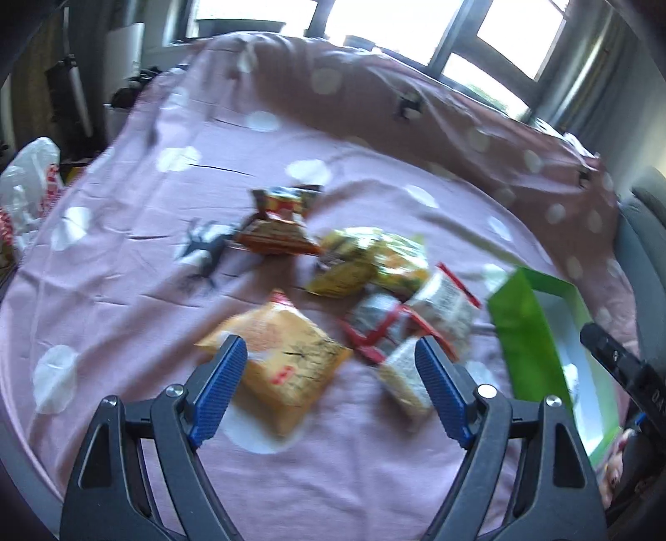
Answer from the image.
The spot at pixel (502, 270) — depth?
(A) 35.1cm
(B) 24.8cm
(A)
What distance is the spot at pixel (302, 172) from the camera at?
(A) 34.3cm
(B) 18.1cm
(C) 9.5cm
(A)
I want to know how far the spot at pixel (502, 270) is from the spot at pixel (302, 172).
(A) 301.9cm
(B) 34.8cm
(C) 146.9cm
(D) 71.5cm
(B)
What's the range from the camera to the spot at pixel (337, 301)?
(A) 42.0cm
(B) 23.4cm
(B)
